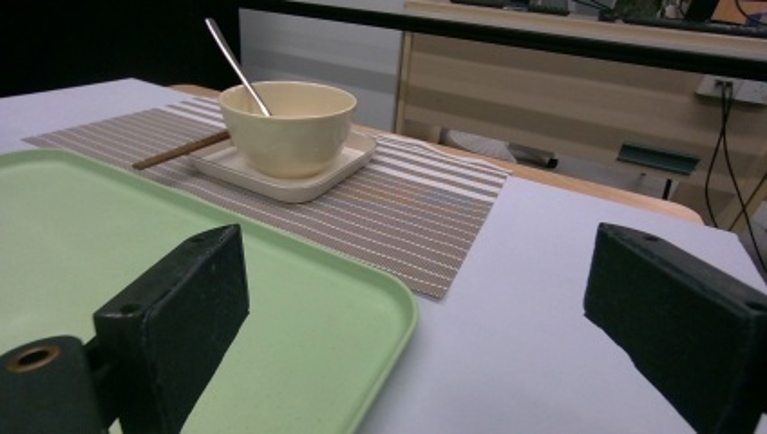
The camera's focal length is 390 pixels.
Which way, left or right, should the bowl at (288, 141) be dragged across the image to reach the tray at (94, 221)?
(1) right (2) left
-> (2) left
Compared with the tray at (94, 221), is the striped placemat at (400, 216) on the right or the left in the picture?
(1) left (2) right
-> (2) right
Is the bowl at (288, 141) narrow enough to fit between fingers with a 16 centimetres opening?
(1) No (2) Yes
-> (2) Yes
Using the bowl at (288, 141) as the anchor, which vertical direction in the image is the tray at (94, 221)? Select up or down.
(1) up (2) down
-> (2) down
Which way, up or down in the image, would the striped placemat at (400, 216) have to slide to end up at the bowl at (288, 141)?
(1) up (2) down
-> (1) up
